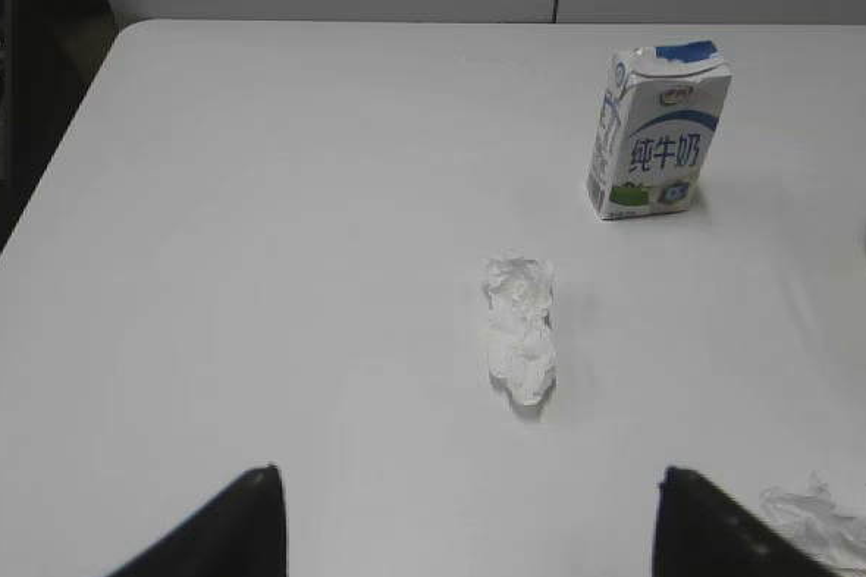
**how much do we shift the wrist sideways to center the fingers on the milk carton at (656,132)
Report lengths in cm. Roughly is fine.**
right by 12

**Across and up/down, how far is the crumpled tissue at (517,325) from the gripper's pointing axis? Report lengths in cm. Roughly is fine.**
right by 3 / down by 7

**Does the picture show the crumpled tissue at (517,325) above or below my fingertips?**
Above.

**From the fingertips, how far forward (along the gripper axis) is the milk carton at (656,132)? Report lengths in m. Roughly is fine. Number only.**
0.36

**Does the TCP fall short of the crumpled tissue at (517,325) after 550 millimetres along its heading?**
No.

